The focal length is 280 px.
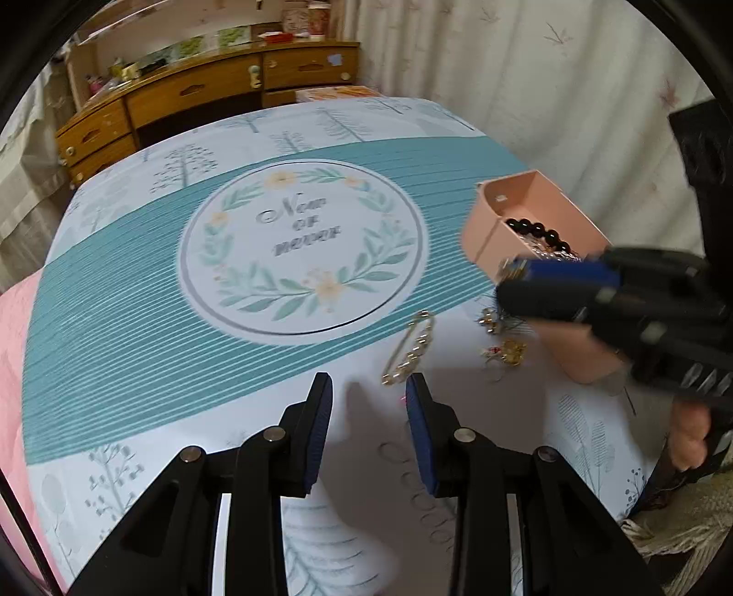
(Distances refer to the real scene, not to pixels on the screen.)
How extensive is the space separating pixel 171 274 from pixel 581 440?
0.32m

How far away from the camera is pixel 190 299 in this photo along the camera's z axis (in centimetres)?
16.5

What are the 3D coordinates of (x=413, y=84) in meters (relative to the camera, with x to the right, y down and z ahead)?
(0.138, -0.648, 0.606)

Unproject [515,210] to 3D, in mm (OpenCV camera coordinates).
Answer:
(154, -104, 247)

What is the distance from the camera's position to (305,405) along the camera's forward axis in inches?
3.72

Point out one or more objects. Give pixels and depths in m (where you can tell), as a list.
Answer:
- pale curtain (504, 92): 0.335 m
- printed tablecloth (138, 321): 0.151 m
- gold chain bracelet (410, 353)
- wooden dresser (183, 92)
- pink box (490, 239): 0.181 m

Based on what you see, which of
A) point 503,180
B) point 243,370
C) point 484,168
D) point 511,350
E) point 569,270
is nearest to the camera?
point 569,270

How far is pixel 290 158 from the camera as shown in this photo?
25.8 cm

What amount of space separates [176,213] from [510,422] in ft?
1.02

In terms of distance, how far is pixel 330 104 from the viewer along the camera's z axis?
0.36 metres

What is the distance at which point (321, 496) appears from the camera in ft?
0.39

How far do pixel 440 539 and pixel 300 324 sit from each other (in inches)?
5.82

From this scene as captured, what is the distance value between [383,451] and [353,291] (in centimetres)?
9.9

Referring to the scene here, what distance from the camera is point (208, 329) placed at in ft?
0.51

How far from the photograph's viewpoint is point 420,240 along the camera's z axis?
21.0cm

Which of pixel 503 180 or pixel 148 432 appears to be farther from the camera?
pixel 503 180

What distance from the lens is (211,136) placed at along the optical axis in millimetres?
287

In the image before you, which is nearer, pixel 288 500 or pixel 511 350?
pixel 288 500
